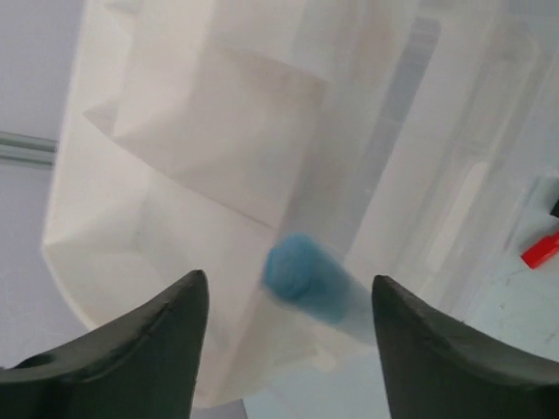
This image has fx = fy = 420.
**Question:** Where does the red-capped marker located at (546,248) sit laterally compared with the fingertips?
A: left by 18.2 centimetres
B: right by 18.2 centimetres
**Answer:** B

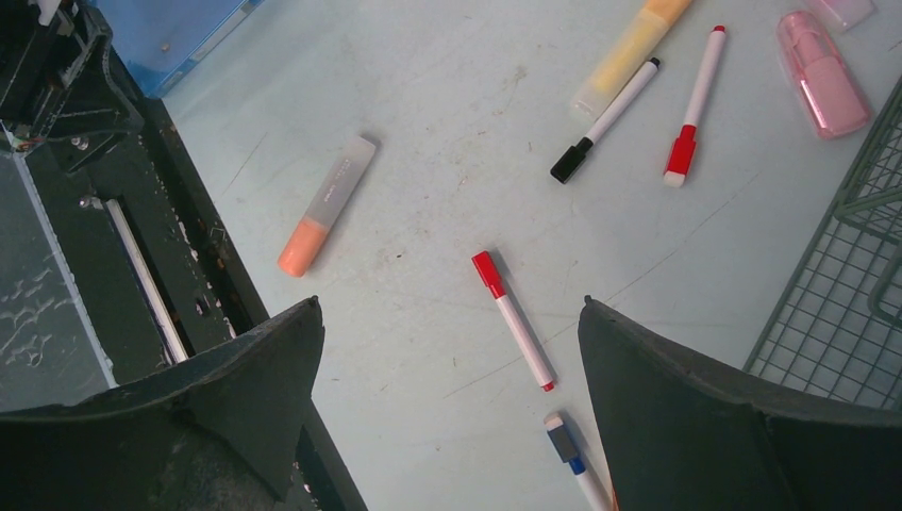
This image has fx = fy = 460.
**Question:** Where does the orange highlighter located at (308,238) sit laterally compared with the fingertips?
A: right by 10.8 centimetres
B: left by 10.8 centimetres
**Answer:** B

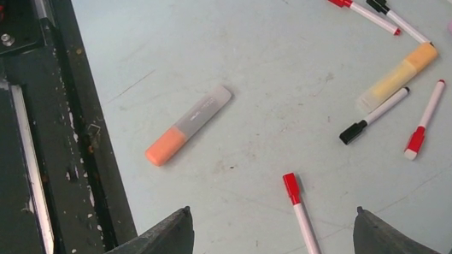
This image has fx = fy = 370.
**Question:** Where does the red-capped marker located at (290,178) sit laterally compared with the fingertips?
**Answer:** Right by 1.7 centimetres.

